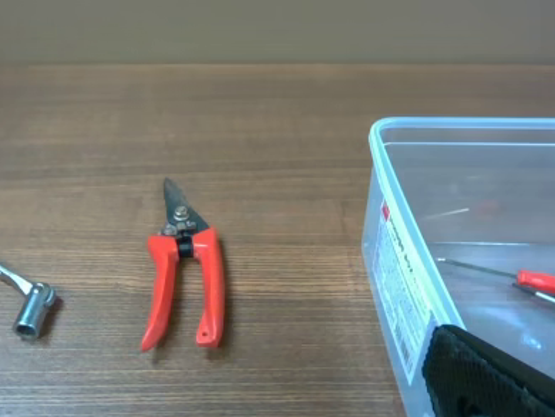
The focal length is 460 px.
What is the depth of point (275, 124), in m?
0.484
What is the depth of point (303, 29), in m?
0.591
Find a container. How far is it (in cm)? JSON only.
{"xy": [510, 195], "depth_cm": 30.9}
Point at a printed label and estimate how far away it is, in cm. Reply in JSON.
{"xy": [404, 302], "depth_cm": 21.3}
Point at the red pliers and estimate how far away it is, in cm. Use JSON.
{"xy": [187, 239], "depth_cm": 33.7}
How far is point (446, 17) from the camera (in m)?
0.571
